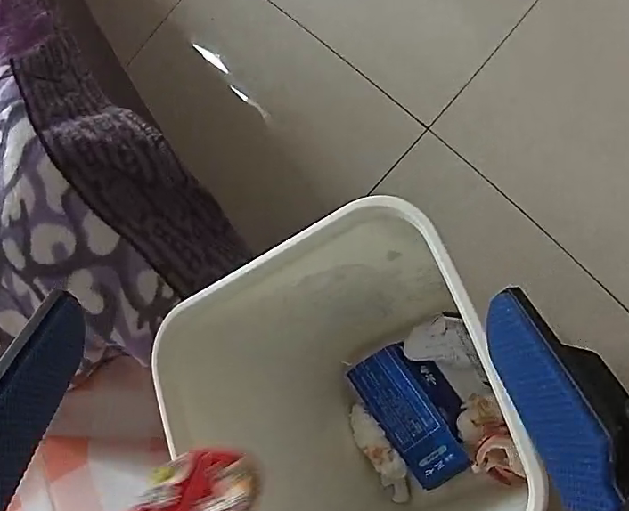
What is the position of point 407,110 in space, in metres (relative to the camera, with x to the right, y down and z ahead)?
(0.110, -0.167, 0.621)

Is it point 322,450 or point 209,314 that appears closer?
point 209,314

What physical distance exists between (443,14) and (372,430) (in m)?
0.486

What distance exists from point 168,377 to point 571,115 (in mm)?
455

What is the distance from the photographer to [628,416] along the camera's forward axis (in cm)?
7.5

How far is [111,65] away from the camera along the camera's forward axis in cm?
96.0

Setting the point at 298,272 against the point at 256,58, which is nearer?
the point at 298,272

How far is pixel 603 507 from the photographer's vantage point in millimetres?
69

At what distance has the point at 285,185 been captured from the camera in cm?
69.5

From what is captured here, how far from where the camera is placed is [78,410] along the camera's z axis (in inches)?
19.29

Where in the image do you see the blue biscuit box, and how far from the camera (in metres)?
(408, 415), 0.502 metres

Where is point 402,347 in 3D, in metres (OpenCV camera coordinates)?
(0.085, 0.092, 0.531)

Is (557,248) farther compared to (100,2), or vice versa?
(100,2)

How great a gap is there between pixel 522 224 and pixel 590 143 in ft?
0.356

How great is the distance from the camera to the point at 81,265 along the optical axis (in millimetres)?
407

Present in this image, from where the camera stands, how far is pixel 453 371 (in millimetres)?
505

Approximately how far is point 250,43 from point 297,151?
22.5cm

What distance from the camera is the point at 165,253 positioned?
0.444 m

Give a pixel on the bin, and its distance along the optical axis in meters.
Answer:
[289,247], 0.337 meters
